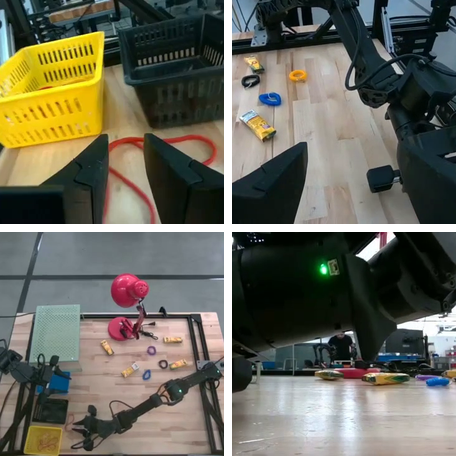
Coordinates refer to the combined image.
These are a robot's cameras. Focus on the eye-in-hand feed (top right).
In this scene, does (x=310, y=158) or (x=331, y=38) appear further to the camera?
(x=331, y=38)

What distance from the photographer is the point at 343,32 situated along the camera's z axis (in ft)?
1.19

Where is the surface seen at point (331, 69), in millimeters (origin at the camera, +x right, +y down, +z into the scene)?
(-38, -125, 593)

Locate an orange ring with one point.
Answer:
(297, 75)

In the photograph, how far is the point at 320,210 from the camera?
1.017ft

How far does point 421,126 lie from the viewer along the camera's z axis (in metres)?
0.30

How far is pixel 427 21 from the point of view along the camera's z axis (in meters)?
0.79

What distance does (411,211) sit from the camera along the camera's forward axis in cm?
31.1

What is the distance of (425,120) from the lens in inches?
12.25

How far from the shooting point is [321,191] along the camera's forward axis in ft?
1.09

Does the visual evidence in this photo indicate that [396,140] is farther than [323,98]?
No

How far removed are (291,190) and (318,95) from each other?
1.448 ft

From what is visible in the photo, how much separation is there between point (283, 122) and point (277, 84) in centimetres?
14.5

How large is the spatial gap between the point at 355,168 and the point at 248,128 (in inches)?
9.74

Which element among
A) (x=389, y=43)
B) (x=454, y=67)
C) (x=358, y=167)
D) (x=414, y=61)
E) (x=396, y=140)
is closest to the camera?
(x=414, y=61)

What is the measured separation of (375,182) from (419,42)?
0.66 metres

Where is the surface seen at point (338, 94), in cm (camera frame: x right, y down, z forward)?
(-1.4, -4.5, 51.4)

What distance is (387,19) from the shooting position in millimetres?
672
